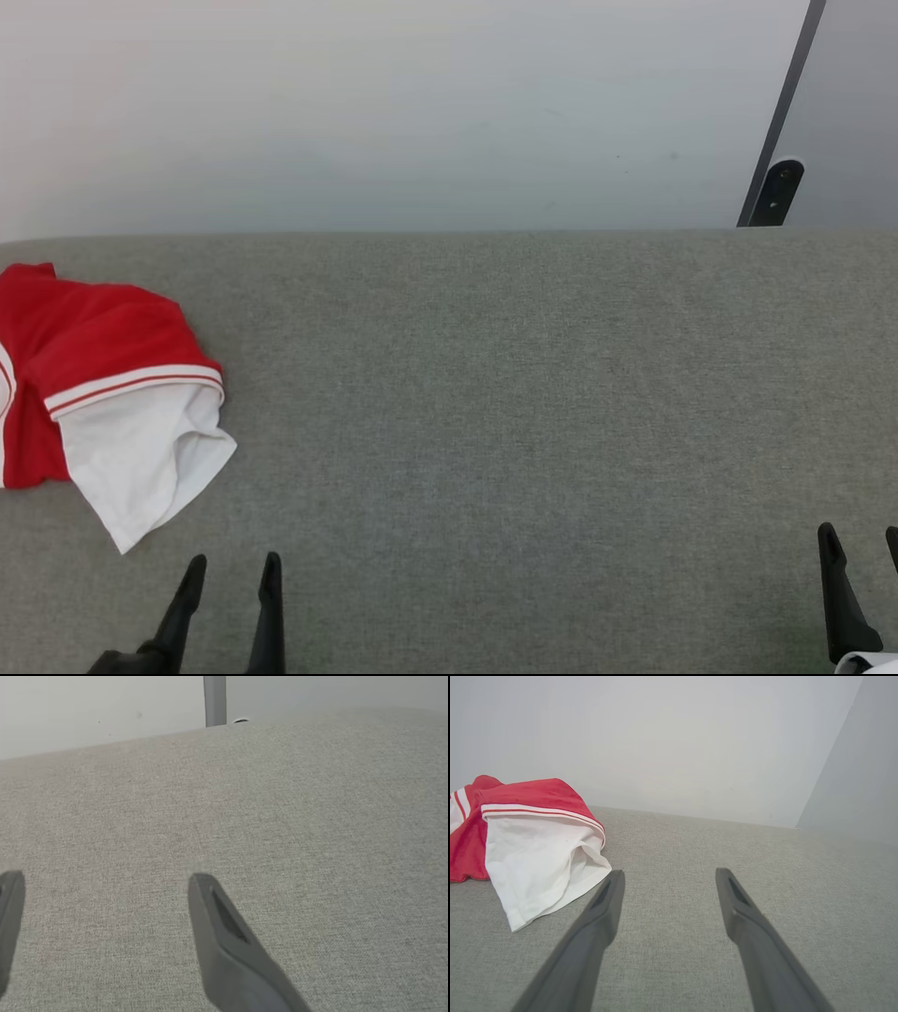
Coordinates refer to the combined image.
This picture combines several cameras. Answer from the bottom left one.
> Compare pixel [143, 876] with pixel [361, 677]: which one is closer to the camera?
pixel [143, 876]
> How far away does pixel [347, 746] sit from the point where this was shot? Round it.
roughly 16 inches
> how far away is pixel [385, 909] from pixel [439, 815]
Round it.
roughly 4 inches
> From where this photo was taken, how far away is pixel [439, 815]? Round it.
roughly 13 inches
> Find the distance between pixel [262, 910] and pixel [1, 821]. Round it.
roughly 8 inches
